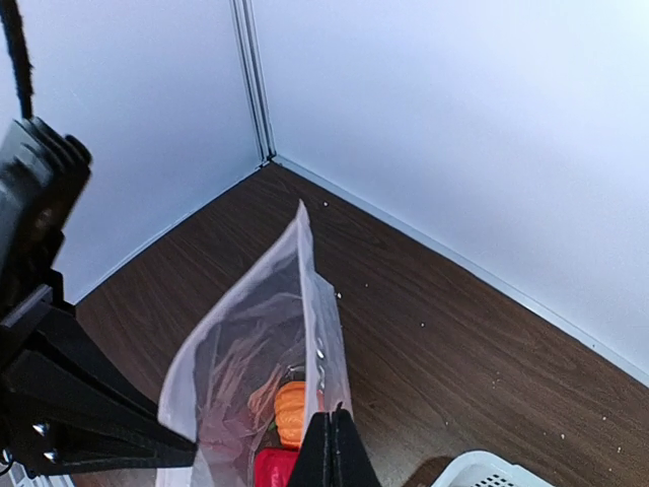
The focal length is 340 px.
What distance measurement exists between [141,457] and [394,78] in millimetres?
527

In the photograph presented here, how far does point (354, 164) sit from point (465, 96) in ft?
0.924

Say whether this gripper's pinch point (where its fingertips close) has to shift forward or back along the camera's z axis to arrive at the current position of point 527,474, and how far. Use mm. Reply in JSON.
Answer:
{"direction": "forward", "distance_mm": 161}

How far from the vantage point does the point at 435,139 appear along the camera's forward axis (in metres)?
0.492

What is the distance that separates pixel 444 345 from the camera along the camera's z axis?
0.471 meters

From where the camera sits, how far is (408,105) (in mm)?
489

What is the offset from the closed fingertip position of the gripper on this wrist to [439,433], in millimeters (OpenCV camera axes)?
(142, 197, 294)

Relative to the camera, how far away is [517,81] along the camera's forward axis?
34.6 cm

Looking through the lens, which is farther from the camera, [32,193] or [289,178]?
[289,178]

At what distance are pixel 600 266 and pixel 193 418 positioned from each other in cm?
52.3

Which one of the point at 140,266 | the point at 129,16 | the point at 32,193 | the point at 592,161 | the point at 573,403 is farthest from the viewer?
the point at 140,266

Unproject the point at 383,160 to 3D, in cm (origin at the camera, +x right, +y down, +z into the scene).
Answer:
(9.6, -14.2, 59.4)

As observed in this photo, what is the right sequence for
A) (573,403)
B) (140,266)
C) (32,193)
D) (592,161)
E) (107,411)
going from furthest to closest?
(140,266)
(573,403)
(592,161)
(107,411)
(32,193)

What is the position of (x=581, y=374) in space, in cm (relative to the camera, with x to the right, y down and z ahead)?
(39.4, 20.8, 40.9)

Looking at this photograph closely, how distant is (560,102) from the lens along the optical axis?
32.2 centimetres

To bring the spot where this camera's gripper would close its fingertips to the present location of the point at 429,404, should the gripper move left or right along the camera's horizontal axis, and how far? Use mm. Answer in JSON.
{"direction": "right", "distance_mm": 133}

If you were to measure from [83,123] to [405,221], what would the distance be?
611 millimetres

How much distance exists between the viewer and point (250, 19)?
0.584 metres

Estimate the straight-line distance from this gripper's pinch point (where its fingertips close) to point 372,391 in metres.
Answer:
0.377

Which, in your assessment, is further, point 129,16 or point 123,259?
point 123,259

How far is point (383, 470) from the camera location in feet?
1.185

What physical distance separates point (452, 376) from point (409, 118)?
1.280 ft

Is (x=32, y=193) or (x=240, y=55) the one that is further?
(x=240, y=55)

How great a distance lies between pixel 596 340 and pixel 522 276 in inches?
7.37

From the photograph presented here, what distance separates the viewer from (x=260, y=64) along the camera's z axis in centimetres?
66.0

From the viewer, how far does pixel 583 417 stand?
365 millimetres

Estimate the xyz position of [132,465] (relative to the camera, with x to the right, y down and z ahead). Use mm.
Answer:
(-82, 93, 105)
